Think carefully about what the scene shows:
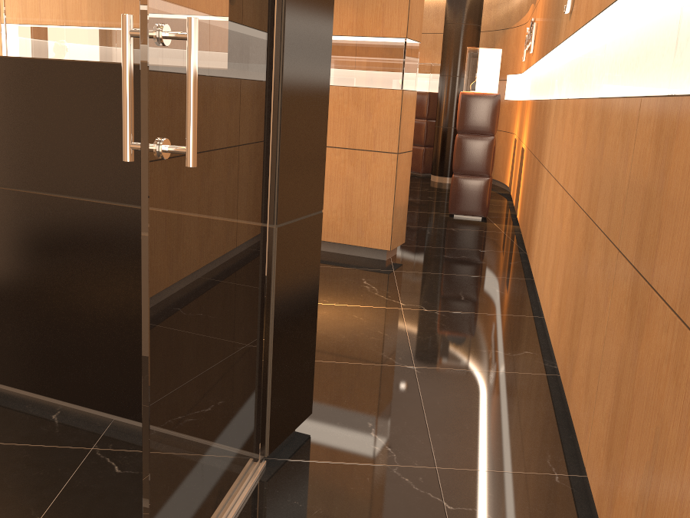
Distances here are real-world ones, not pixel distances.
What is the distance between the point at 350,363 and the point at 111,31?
2006 millimetres

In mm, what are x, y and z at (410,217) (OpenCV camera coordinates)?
(780, -493, 8056)

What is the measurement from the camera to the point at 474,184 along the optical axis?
8.10 meters

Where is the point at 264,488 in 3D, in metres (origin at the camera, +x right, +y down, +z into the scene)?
(-0.29, 0.82, 2.46)

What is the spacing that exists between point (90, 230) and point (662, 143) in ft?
6.72

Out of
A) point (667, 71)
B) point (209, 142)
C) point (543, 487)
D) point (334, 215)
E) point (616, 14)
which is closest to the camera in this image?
point (209, 142)

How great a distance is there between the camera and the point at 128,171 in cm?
254

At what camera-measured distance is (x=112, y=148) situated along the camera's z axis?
8.36 feet

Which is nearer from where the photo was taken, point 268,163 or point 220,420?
point 220,420

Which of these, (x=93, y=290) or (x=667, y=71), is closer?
(x=667, y=71)

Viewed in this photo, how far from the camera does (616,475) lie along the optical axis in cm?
203

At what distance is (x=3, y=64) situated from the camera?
2665mm

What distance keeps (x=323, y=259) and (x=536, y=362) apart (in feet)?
8.07

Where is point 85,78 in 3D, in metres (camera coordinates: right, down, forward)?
(-0.96, -0.67, 2.53)

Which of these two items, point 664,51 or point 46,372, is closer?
point 664,51

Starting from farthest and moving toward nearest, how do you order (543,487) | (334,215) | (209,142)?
(334,215) → (543,487) → (209,142)

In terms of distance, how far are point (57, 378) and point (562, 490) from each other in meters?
2.08

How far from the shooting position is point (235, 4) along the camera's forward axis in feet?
6.05

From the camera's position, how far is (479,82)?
7.87 m

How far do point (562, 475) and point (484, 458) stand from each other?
301 millimetres

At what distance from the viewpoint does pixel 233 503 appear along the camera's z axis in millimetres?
2309

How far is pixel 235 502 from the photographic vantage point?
91.8 inches

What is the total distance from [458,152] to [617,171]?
569 cm
